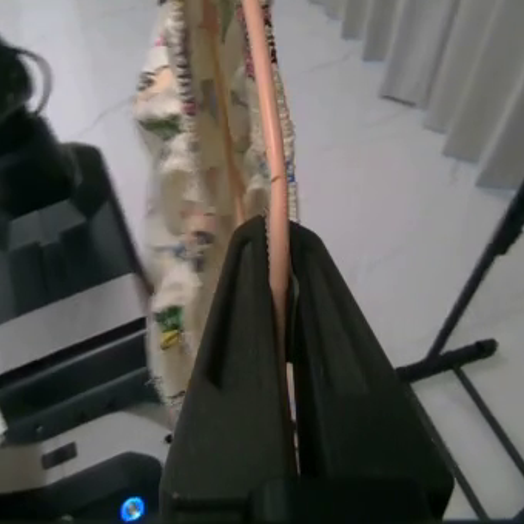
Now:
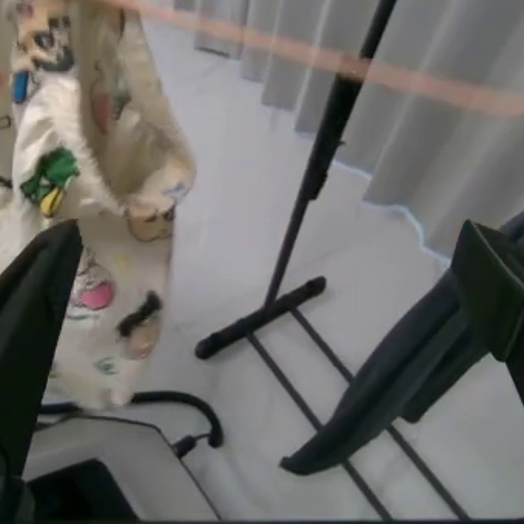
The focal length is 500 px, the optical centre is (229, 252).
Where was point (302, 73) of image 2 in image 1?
[493, 127]
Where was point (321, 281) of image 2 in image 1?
[491, 343]
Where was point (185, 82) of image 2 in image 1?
[366, 128]
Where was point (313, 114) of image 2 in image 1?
[500, 170]
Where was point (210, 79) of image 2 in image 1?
[391, 126]
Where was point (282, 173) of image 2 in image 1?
[458, 226]
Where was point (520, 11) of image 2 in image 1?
out of view
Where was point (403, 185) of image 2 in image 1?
out of view
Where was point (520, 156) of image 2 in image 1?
out of view
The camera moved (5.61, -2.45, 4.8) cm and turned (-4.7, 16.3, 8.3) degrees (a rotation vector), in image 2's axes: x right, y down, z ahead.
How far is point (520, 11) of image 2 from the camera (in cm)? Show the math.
Same point in image 1: out of view, so can't triangulate
Estimated depth ≈ 104.2 cm
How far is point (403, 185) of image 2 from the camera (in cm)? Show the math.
Same point in image 1: out of view, so can't triangulate
Estimated depth ≈ 148.8 cm
